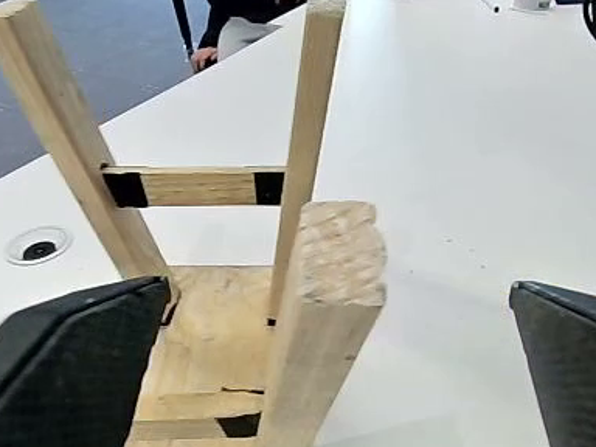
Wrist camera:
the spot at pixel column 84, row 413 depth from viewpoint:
7.2 centimetres
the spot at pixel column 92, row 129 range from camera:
24.0 centimetres
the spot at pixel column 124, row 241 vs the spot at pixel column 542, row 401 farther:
the spot at pixel column 124, row 241
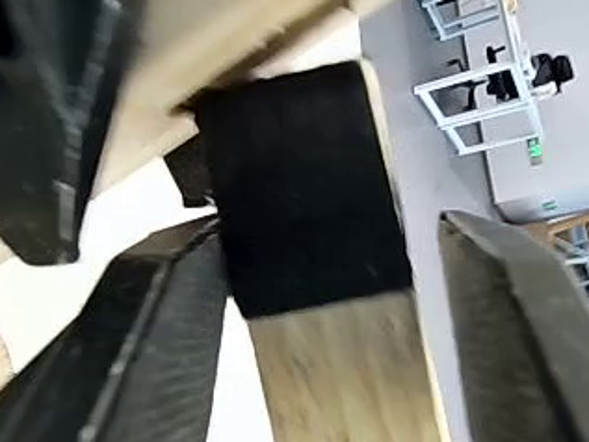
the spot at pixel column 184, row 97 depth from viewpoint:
7.8 centimetres
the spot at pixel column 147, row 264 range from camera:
7.9 centimetres
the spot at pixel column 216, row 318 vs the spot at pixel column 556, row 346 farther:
the spot at pixel column 216, row 318
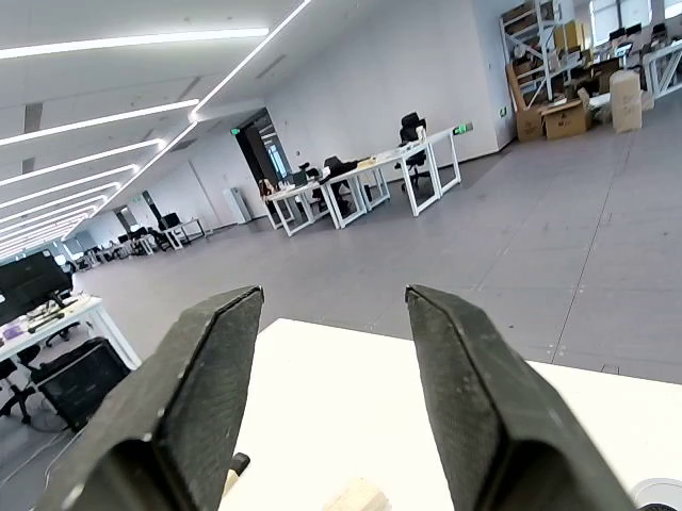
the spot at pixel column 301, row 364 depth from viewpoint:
52.9 centimetres
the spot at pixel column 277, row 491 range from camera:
33.6 centimetres
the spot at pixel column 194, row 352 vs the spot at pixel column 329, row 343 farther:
the spot at pixel column 329, row 343
